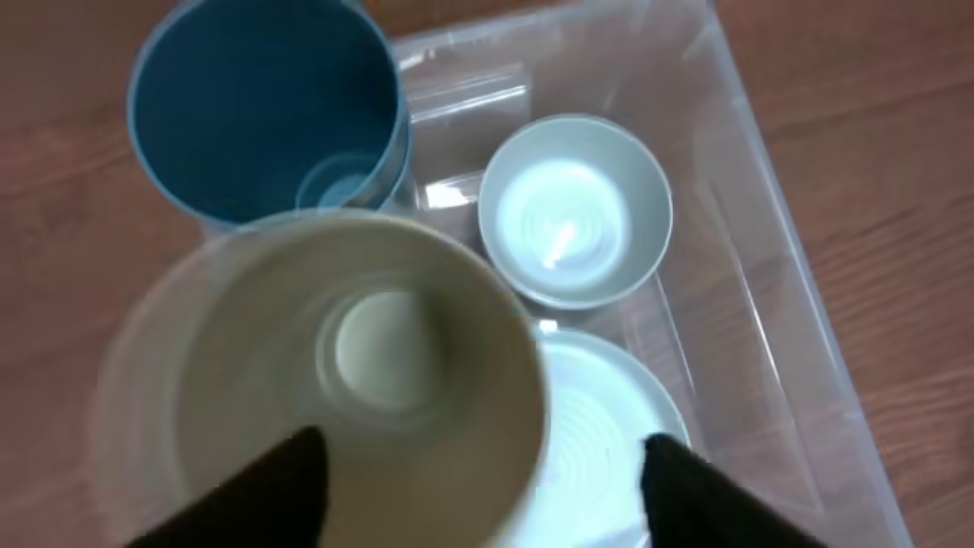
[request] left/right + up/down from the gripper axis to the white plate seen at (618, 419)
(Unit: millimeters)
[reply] Aligning the claw with the white plate seen at (618, 419) in the gripper's own frame takes 89 mm to the right and 164 mm down.
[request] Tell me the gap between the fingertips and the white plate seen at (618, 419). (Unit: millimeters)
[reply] 265 mm, roughly.
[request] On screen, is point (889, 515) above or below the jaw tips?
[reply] In the image, point (889, 515) is below the jaw tips.
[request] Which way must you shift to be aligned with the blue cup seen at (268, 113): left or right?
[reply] Going by the photo, left.
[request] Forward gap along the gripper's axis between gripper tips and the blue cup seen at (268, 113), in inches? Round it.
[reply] Approximately 6 in.
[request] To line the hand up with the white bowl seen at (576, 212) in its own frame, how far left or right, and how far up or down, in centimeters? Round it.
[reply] Aligning the claw with the white bowl seen at (576, 212) in gripper coordinates takes 6 cm to the right and 4 cm down.
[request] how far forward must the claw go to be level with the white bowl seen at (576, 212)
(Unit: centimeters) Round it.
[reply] Approximately 26 cm.
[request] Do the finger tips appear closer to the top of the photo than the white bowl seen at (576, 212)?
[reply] No.
